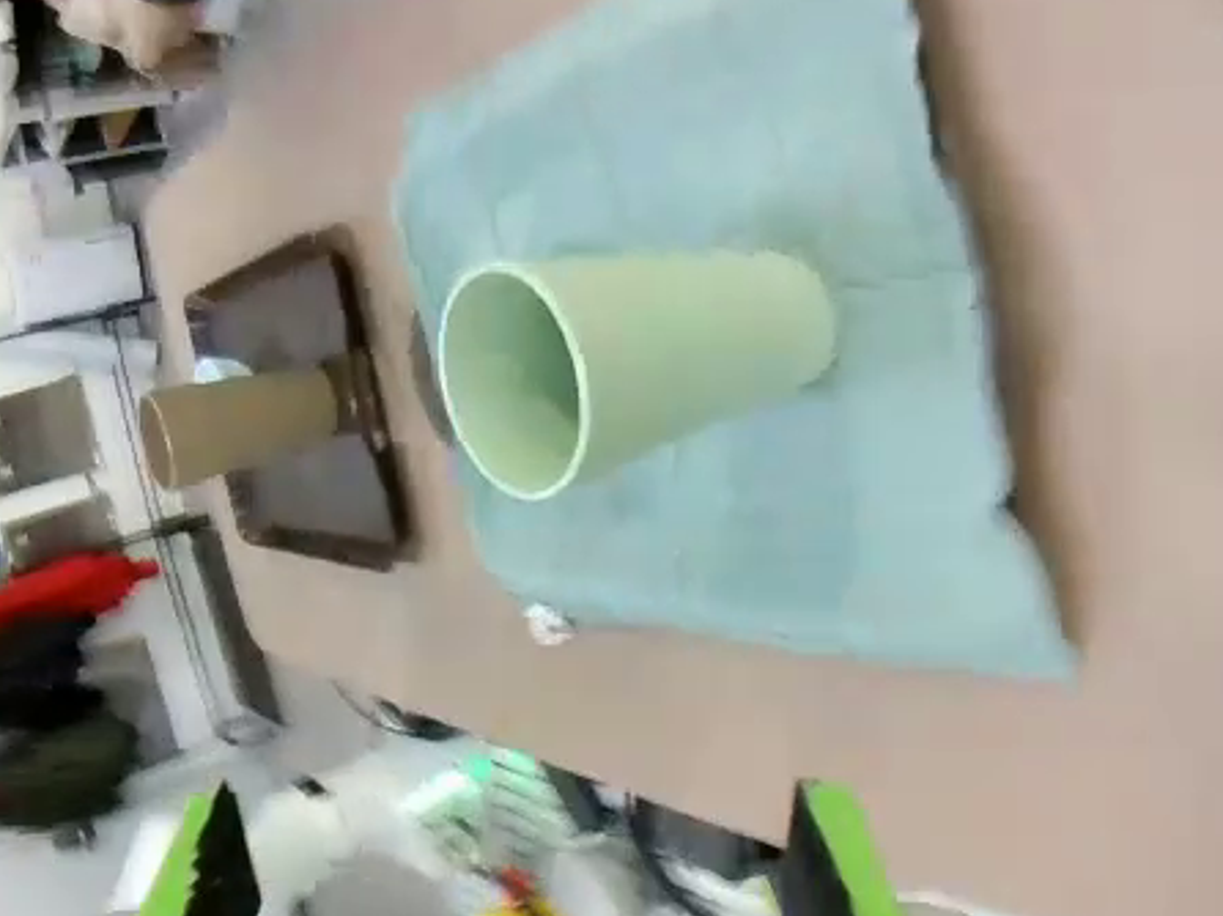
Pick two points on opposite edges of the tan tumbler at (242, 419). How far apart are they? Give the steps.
True size ≈ 7.5 cm
Edge pixels: (235, 379), (251, 468)
Size in the image = √((251 - 235)² + (468 - 379)²) = 90 px
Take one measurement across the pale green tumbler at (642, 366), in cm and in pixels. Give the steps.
True size ≈ 7.1 cm
Edge pixels: (597, 259), (673, 439)
Size in the image = √((673 - 597)² + (439 - 259)²) = 195 px
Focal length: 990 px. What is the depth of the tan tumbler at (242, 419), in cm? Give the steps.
Depth = focal length × true size / size in the image = 990 × 7.5 / 90 = 82.5 cm
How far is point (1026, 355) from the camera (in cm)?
34.8
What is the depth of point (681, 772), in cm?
61.7
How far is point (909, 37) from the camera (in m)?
0.318
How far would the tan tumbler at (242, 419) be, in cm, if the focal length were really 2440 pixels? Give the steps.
Depth = focal length × true size / size in the image = 2440 × 7.5 / 90 = 203.3 cm
